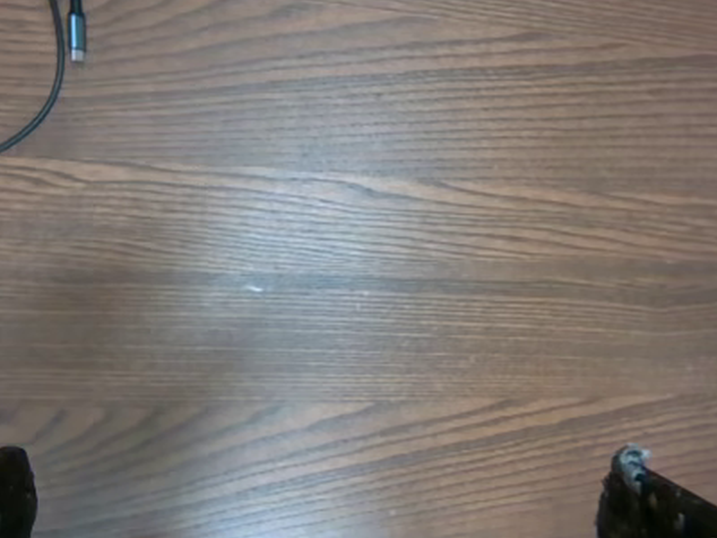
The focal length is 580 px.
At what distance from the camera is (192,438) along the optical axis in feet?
1.272

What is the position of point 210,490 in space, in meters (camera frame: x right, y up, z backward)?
(-0.102, -0.152, -0.391)

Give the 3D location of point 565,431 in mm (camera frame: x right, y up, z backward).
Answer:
(162, -128, -465)

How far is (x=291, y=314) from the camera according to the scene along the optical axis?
407 mm

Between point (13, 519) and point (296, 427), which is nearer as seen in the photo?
point (13, 519)

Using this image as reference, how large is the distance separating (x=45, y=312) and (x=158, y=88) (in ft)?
0.542

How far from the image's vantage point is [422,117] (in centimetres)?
43.5

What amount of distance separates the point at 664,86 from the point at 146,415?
0.476m

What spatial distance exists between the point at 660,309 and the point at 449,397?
197mm

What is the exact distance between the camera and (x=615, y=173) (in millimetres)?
479

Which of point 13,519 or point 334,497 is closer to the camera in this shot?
point 13,519

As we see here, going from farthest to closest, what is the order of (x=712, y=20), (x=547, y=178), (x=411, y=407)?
(x=712, y=20) > (x=547, y=178) > (x=411, y=407)

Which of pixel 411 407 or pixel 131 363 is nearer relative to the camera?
pixel 131 363

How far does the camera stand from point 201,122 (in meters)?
0.391

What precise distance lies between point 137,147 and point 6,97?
85mm

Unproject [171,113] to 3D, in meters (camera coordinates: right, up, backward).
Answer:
(-0.126, 0.104, -0.386)

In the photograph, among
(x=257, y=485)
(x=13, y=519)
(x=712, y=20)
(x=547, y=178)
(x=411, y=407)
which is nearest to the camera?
(x=13, y=519)

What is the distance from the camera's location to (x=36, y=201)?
36.3 cm

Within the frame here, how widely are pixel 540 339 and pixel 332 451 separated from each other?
0.182 metres

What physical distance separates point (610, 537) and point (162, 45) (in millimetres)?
389

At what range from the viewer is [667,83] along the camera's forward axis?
0.493m

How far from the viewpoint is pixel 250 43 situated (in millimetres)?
401

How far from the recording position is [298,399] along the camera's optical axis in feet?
1.338
